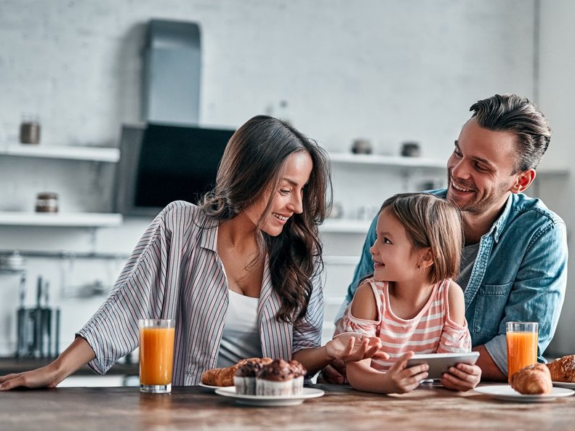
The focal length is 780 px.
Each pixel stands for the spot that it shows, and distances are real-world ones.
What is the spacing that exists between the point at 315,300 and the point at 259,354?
0.73 ft

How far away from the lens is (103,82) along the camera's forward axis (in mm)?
4862

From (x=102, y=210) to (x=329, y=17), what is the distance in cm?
204

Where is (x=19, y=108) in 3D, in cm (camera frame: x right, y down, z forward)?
(-162, -64, 472)

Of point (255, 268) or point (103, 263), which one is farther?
point (103, 263)

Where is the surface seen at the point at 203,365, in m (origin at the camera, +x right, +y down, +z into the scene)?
(-0.23, 0.41, 2.10)

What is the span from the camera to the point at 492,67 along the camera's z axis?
18.7 ft

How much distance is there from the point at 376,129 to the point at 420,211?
11.6 feet

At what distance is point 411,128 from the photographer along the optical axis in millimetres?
5478

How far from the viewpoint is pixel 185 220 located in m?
2.18

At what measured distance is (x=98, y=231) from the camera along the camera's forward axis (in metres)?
4.84

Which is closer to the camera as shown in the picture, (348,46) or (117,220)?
(117,220)

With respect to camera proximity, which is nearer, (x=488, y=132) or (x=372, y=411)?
(x=372, y=411)

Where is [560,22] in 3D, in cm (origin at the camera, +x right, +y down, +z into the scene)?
(193, -137, 549)

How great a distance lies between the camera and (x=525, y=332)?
1866mm

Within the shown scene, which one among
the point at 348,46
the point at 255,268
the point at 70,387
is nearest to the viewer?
the point at 70,387

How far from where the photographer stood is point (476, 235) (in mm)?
2395

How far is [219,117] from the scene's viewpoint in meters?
5.07

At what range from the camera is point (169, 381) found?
1.71 m

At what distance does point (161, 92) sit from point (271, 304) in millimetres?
2822

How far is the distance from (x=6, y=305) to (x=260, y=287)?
297 cm

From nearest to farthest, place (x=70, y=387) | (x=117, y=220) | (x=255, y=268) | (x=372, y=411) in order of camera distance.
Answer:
1. (x=372, y=411)
2. (x=70, y=387)
3. (x=255, y=268)
4. (x=117, y=220)

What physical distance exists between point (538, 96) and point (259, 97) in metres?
2.11
